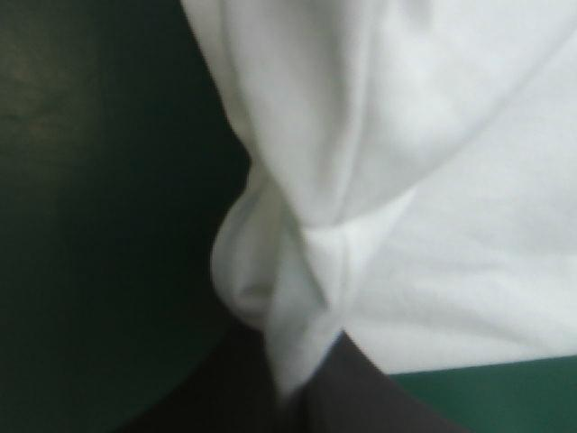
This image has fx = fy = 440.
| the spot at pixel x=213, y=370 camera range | 75 mm |
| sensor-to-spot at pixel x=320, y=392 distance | 69 mm |
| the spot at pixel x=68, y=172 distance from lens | 97 mm |
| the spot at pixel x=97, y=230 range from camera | 103 mm |
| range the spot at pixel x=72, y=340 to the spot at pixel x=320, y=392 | 76 mm |
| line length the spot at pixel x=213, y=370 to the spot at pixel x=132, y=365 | 56 mm |
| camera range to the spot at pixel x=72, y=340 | 115 mm |
